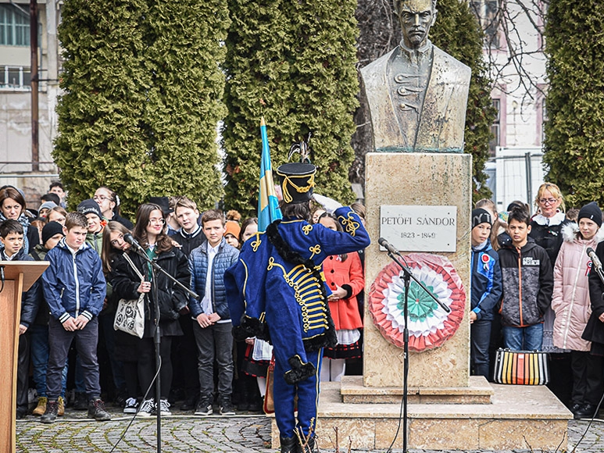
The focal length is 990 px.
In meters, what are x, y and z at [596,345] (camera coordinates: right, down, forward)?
(2.40, 0.97, 7.98)

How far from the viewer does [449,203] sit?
7121mm

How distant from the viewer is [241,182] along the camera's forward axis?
1279 centimetres

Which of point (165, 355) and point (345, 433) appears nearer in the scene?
point (345, 433)

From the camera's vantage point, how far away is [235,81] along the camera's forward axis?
12.8 metres

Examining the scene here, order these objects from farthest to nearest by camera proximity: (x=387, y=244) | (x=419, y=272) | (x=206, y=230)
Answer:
(x=206, y=230)
(x=419, y=272)
(x=387, y=244)

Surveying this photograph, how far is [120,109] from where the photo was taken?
11.6m

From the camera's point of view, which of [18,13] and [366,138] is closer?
[366,138]

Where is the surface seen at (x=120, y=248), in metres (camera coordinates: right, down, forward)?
(-1.56, 0.19, 8.57)

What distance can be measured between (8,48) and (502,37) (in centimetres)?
1424

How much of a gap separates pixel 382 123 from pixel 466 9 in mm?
7686

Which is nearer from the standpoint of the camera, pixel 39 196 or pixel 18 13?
pixel 39 196

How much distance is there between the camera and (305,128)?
1289 cm

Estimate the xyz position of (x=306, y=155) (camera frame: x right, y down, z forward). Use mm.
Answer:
(60, -902, 12477)

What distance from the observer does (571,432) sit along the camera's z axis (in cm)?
752

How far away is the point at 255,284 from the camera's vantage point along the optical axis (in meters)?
6.38

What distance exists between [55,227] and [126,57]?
3.63 m

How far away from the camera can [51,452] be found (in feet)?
23.0

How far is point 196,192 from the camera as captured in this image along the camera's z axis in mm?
12025

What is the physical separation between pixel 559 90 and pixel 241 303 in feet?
24.1

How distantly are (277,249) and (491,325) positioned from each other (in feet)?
9.98

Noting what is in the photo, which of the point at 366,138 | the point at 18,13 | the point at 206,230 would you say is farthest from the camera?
the point at 18,13

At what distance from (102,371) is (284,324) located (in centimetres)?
347
